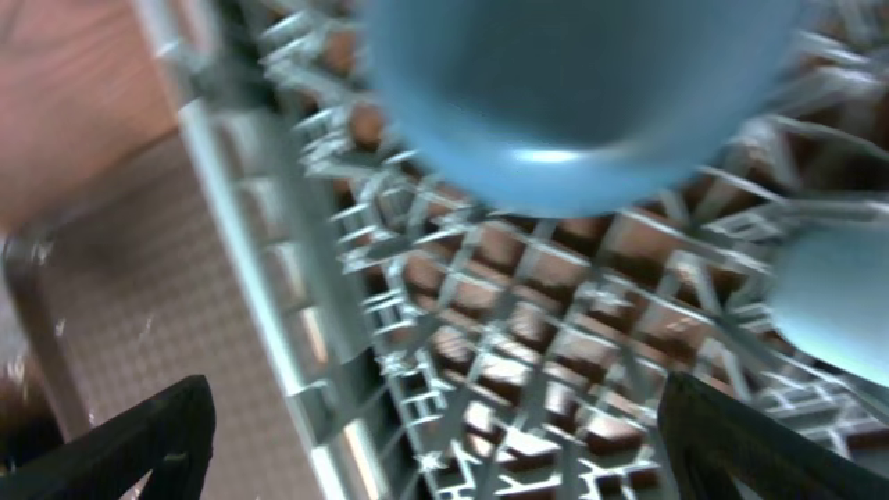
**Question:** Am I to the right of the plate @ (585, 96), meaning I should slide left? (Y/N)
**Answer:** N

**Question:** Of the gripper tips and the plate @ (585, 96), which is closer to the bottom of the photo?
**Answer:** The gripper tips

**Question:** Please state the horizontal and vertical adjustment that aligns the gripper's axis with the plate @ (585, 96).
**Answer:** 5.6 centimetres to the right / 5.2 centimetres up

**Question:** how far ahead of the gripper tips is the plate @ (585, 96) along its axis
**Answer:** Approximately 11.3 centimetres

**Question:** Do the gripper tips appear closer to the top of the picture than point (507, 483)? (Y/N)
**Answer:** Y

